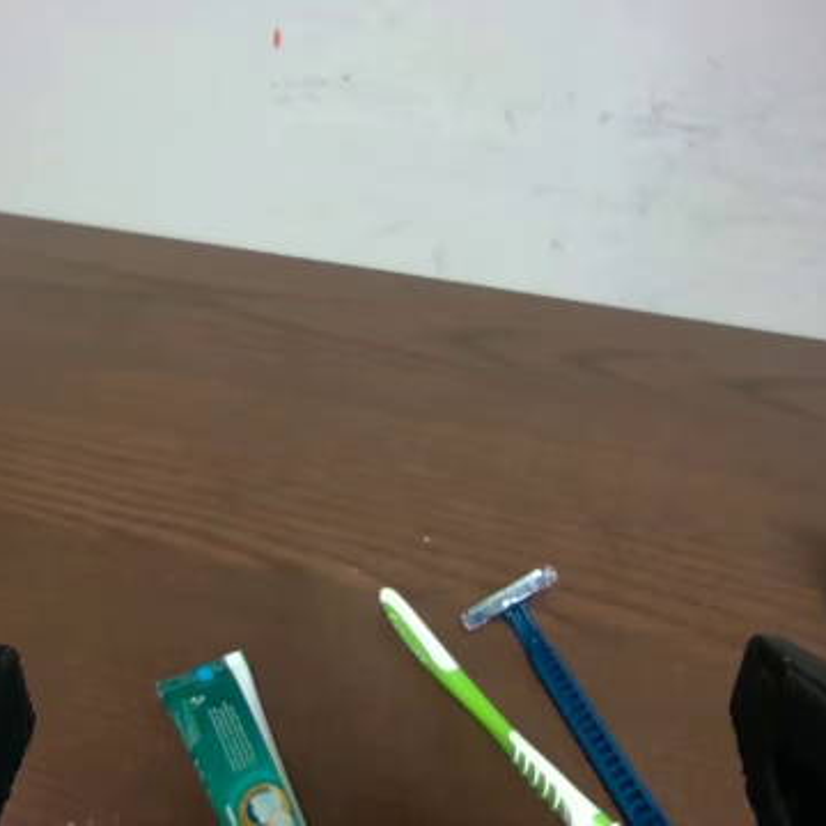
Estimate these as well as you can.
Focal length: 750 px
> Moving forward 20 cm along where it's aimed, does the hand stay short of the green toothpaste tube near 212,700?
No
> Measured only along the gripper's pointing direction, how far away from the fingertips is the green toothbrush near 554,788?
0.096 m
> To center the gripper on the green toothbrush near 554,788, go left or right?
Right
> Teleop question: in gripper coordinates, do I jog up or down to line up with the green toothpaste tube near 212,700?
Down
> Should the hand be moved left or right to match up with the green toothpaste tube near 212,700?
Left
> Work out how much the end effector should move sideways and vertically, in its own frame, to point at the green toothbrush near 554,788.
Right by 0.064 m and down by 0.147 m
